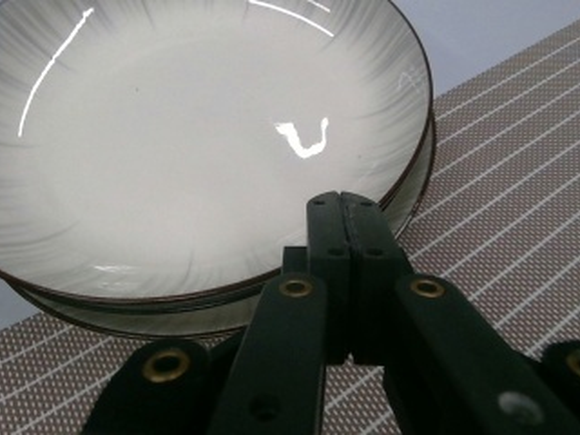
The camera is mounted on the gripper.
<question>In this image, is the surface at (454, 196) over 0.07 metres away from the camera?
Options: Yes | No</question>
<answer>Yes</answer>
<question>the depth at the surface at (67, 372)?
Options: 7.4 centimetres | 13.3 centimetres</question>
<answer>13.3 centimetres</answer>
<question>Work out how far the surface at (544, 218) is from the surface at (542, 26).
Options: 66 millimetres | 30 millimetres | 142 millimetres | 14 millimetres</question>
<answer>142 millimetres</answer>
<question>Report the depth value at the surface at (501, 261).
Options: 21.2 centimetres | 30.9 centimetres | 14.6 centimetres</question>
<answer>14.6 centimetres</answer>
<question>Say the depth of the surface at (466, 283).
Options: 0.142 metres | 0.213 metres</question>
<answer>0.142 metres</answer>
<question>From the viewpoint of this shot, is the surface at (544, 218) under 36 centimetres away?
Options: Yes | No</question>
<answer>Yes</answer>
